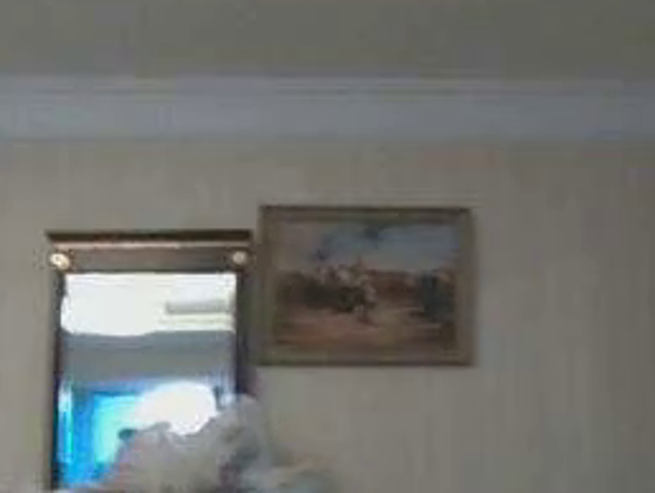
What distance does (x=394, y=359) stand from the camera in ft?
12.381

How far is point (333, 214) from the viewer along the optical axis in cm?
392.6

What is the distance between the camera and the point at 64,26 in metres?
3.615

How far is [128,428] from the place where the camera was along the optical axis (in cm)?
369.4

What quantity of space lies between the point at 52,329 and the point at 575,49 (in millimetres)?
2212

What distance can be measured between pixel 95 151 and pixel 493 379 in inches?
69.93

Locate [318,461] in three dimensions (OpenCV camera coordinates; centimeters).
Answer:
(-2.7, 80.3, 368.5)

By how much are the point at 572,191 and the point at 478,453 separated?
1113mm

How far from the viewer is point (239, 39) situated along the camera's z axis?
3680 mm

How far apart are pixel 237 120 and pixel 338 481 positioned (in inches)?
57.69

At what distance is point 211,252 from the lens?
3.859 m

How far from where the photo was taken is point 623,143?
397.5 centimetres

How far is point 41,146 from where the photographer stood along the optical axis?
403.2cm

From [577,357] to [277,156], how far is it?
1.410 metres

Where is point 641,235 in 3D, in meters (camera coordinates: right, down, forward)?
(1.255, -0.048, 3.873)

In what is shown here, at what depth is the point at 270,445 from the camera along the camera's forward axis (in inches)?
132.45

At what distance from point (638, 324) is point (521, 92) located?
1050 millimetres

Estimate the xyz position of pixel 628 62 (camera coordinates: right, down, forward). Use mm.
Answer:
(1171, -714, 3813)
